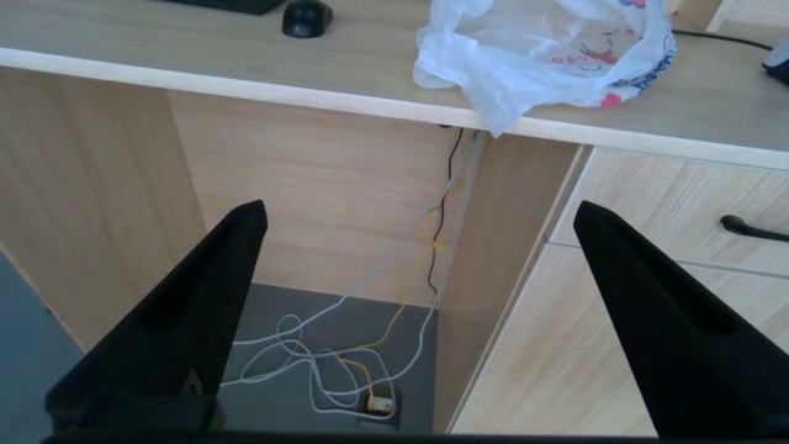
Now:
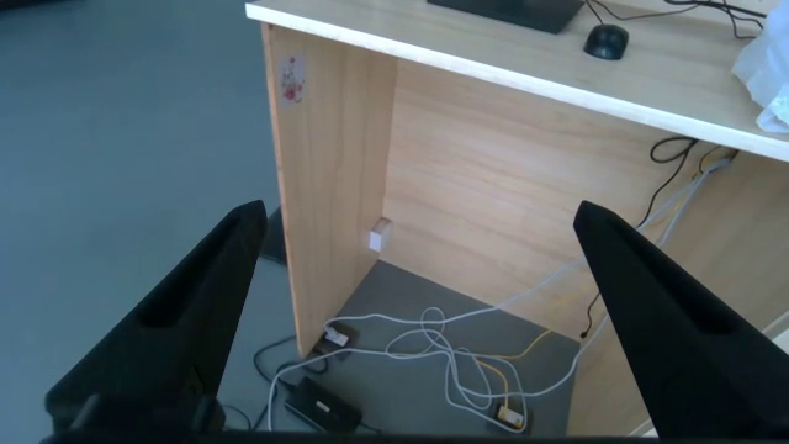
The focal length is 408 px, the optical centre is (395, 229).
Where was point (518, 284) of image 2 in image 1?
[365, 270]
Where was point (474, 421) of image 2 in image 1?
[343, 421]
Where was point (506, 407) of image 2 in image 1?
[372, 396]
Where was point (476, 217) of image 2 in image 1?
[302, 214]
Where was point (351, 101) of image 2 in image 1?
[92, 120]
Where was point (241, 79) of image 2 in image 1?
hidden
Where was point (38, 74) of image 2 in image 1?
out of view
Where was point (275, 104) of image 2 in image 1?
out of view
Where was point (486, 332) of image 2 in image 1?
[346, 325]
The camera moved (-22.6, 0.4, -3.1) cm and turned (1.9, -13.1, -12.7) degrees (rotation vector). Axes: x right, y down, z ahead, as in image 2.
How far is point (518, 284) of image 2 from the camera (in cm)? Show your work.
In image 1: (365, 270)
Lens distortion: small
Corrected for the turn = (365, 270) rotated by (-1.9, 13.1, 12.7) degrees = (448, 287)
Parallax in x = 448 - 518 = -70 px
Pixels from centre = 448 - 395 = 53 px
Depth = (focal length * move right - pixels from centre * move ahead) / parallax = (408 * (-22.6) - 53 * (-3.1)) / (-70) = (-9220.8 - (-164.3)) / (-70) = -9056.5 / (-70) = 129.4 cm
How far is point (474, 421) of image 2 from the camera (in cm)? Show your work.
In image 1: (343, 421)
Lens distortion: small
Corrected for the turn = (343, 421) rotated by (-1.9, 13.1, 12.7) degrees = (393, 429)
Parallax in x = 393 - 474 = -81 px
Pixels from centre = 393 - 395 = -2 px
Depth = (focal length * move right - pixels from centre * move ahead) / parallax = (408 * (-22.6) - (-2) * (-3.1)) / (-81) = (-9220.8 - 6.2) / (-81) = -9227 / (-81) = 113.9 cm
